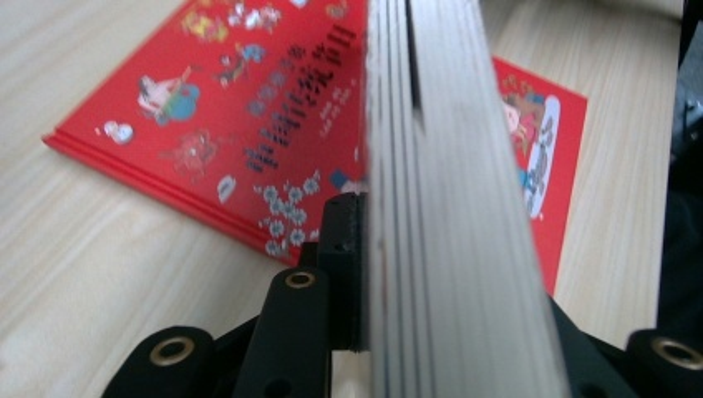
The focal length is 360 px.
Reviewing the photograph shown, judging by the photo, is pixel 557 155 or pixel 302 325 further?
pixel 557 155

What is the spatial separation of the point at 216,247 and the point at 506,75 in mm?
198

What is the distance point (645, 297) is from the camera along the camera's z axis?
0.620ft

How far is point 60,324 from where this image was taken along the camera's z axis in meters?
0.145

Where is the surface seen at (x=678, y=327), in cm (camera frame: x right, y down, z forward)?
(22.8, 8.9, 24.9)

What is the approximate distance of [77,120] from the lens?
17.0 centimetres

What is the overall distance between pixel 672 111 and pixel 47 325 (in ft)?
1.238

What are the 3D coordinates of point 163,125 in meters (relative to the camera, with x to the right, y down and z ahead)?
(-0.092, -0.036, 0.175)

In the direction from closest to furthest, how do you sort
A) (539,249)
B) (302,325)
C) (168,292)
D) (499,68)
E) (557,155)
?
(302,325), (168,292), (539,249), (557,155), (499,68)

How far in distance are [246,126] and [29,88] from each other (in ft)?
0.380

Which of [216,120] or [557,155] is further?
[557,155]

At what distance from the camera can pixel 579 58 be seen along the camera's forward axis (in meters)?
0.255

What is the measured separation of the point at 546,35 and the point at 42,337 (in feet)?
1.109

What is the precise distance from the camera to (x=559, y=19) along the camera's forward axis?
10.60 inches

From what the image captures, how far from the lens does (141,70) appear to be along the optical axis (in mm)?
186

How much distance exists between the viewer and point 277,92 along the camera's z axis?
193 mm

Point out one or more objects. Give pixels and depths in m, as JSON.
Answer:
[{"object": "red book", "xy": [224, 125], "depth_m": 0.180}]

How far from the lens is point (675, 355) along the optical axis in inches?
2.39
